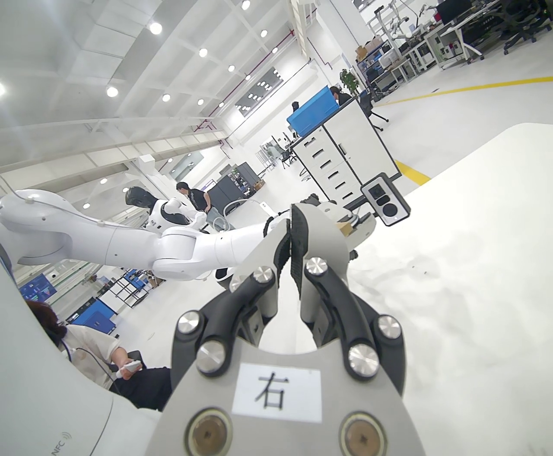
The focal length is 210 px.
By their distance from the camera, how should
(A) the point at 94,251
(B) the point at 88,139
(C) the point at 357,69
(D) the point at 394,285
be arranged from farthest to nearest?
(C) the point at 357,69
(B) the point at 88,139
(A) the point at 94,251
(D) the point at 394,285

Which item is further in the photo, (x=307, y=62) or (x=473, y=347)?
(x=307, y=62)

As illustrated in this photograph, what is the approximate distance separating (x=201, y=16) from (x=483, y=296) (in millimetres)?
4747

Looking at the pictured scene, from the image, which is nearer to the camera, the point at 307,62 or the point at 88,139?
the point at 88,139

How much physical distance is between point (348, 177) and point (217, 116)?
489.4 centimetres

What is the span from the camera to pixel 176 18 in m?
2.91

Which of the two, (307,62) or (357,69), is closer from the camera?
(357,69)

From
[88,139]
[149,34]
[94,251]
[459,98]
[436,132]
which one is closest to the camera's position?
[94,251]

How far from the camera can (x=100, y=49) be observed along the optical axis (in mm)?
2547

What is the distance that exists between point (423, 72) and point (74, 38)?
6.42m

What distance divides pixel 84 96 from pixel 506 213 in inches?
184.45

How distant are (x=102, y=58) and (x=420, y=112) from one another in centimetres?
475.3

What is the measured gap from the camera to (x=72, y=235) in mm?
396

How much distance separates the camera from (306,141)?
6.610ft

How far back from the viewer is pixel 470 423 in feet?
0.49

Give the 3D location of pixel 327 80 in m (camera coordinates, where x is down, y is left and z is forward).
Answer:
(-3.569, -1.261, 5.359)

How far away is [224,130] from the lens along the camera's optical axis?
575.9 cm

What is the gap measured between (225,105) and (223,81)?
567 millimetres

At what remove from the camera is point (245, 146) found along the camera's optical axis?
559.3 centimetres

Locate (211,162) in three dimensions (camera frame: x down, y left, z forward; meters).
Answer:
(-1.473, 1.823, 5.539)

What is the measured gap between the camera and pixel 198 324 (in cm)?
7.0

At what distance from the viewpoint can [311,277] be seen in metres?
0.08

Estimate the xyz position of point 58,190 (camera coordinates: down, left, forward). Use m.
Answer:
(-0.430, 3.733, 3.175)
